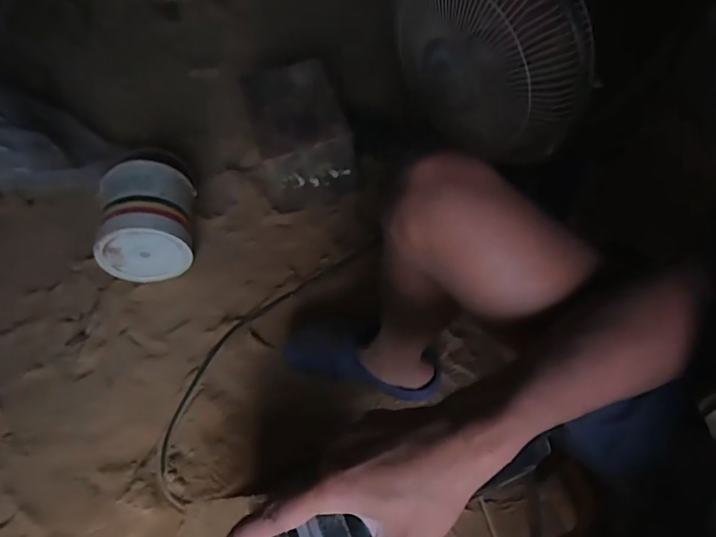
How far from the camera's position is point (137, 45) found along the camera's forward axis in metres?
1.383

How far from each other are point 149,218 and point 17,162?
15.56 inches

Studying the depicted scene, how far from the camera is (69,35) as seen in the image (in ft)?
4.762

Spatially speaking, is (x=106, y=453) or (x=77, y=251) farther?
(x=77, y=251)

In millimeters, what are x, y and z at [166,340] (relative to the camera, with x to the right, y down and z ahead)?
(-368, 139, 919)

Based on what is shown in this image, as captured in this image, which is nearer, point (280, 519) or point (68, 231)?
point (280, 519)

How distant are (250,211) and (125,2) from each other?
752 millimetres

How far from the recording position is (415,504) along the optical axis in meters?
0.294

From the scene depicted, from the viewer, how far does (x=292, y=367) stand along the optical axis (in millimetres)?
832

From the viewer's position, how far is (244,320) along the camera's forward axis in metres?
0.921

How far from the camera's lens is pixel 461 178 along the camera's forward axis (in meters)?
0.374

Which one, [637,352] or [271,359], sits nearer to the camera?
[637,352]

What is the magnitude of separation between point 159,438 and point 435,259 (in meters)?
0.633

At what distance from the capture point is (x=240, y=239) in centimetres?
106.6

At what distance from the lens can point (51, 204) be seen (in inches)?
43.37

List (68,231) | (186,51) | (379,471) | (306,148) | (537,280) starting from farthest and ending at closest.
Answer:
(186,51) → (68,231) → (306,148) → (537,280) → (379,471)

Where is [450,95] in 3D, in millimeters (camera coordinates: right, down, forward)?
(137, -256, 705)

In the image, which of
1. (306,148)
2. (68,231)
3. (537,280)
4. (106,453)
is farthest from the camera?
(68,231)

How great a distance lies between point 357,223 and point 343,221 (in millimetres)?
31

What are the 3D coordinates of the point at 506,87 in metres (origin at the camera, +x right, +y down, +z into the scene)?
(0.202, -0.243, 0.642)

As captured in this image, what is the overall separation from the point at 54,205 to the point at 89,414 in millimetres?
530

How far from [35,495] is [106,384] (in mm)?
195

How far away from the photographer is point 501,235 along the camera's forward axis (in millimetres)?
372
